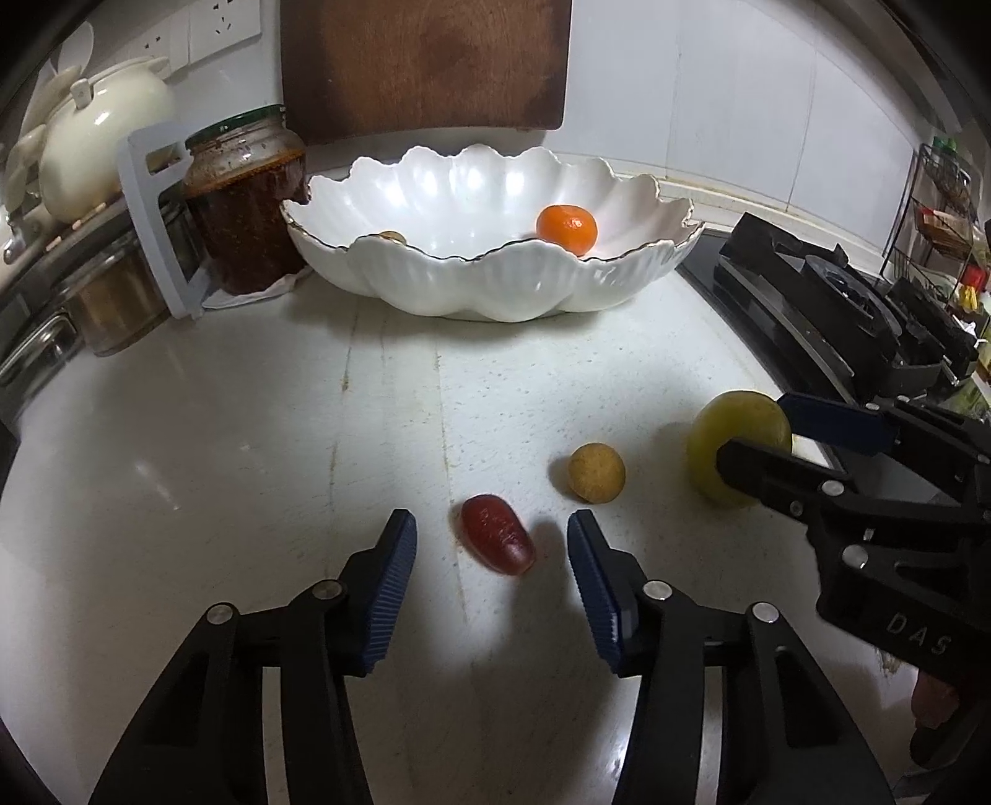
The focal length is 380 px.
Which object has less sideways clearance from the picture's right border, the small red fruit at (x=497, y=542) or the jar? the small red fruit
Which of the jar or the small tan fruit at (x=596, y=472) sits with a smaller gap to the image's upper border? the jar
Shove the small red fruit at (x=497, y=542) away from the jar: does it go left or right in this picture? right
In a re-render with exponential distance fog, which would show stronger contrast, the small red fruit at (x=497, y=542) or the jar? the small red fruit
If the camera faces along -z, as in OpenGL, which would have the larger z coordinate, the jar or the small red fruit at (x=497, y=542)? the small red fruit
If you convert top-origin pixel y to y-up coordinates using y' = height - y, which has the smaller y', the jar or the small tan fruit at (x=596, y=472)? the small tan fruit
